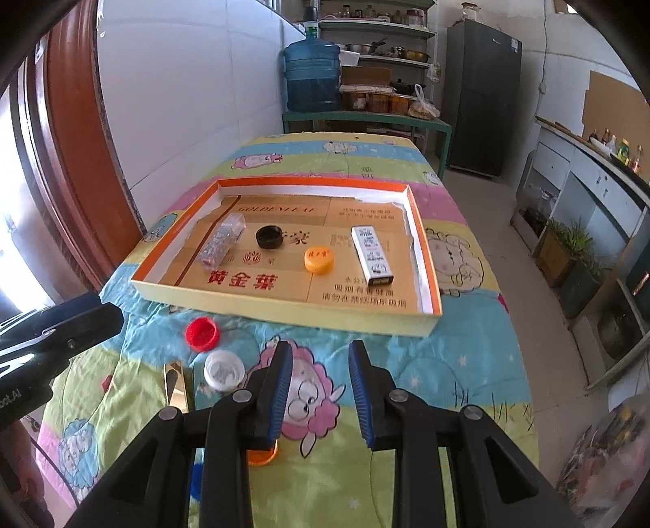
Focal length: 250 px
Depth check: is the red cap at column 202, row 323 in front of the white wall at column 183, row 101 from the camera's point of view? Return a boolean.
true
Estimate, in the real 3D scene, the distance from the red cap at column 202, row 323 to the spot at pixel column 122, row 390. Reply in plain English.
roughly 10.9 centimetres
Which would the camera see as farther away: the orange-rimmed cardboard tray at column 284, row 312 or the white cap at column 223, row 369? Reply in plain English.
I think the orange-rimmed cardboard tray.
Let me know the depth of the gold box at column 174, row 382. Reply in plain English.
About 15.7 centimetres from the camera.
